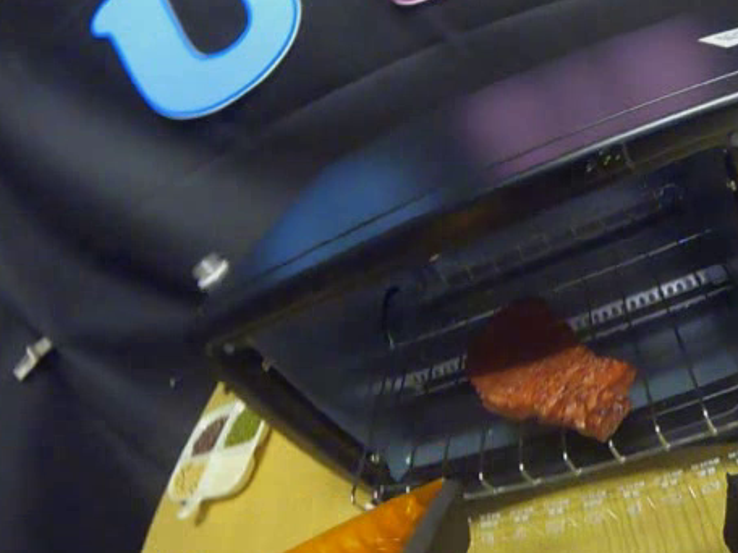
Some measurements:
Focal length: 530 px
Nearer to camera: the point at (x=216, y=455), or the spot at pixel (x=492, y=172)? Use a full sentence. Checking the point at (x=216, y=455) against the spot at pixel (x=492, y=172), the one with less depth is the spot at pixel (x=492, y=172).
Which is closer to where the photo was taken from, the spot at pixel (x=704, y=91) or the spot at pixel (x=311, y=244)? Use a full sentence. Of the spot at pixel (x=704, y=91) and the spot at pixel (x=311, y=244), nearest the camera position is the spot at pixel (x=704, y=91).
distance camera the spot at pixel (x=596, y=515)
Use a full sentence. The range from the camera to the spot at pixel (x=596, y=515) is 23 centimeters.
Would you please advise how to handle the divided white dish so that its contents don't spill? Keep it level and move slowly.
Answer this for the image: the black toaster oven at (x=669, y=156) closer to the camera than the spot at pixel (x=578, y=33)? Yes or no? Yes
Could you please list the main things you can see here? I can see a dark toaster oven with a wire rack, a reddish piece that looks like meat, a divided white dish with small contents, a yellowish tabletop, a dark cloth backdrop and part of an orange gripper.
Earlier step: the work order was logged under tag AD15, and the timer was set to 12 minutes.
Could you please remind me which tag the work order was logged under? The work order was logged under tag AD15.
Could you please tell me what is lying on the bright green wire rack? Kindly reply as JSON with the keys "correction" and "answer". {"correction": "The wire rack is metallic, not bright green.", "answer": "A reddish-brown piece that looks like meat is lying on it."}
